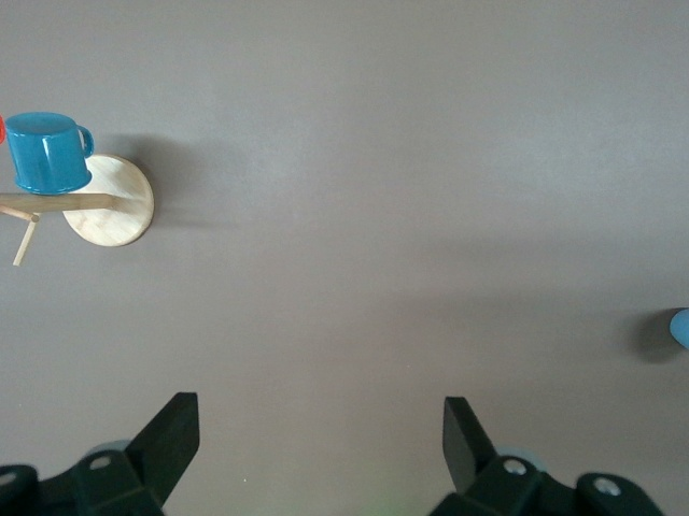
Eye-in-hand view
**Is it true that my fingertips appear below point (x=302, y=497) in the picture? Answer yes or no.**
No.

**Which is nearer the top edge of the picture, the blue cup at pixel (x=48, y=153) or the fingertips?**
The blue cup at pixel (x=48, y=153) is nearer the top of the picture than the fingertips.

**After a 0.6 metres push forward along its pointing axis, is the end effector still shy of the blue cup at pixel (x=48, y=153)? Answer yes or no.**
No.

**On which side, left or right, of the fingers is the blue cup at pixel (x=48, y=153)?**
Measured against the claw, the blue cup at pixel (x=48, y=153) lies left.

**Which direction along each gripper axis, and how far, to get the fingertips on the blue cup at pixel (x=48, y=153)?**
The TCP reaches the blue cup at pixel (x=48, y=153) after a tool-frame translation of 0.308 metres left, 0.154 metres up and 0.289 metres forward.

